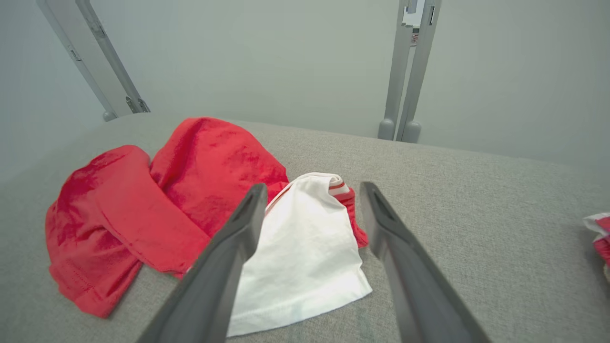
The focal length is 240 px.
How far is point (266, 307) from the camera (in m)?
0.176
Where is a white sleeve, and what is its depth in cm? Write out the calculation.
Pixel: (305, 247)
Edges: (273, 198), (305, 319)
Size in the image = √((305 − 273)² + (319 − 198)²) = 125 px
Real size ≈ 9.9 cm
Distance = focal length × real size / size in the image = 240 × 9.9 / 125 = 19.0 cm
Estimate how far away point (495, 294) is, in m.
0.183
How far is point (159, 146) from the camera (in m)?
0.393
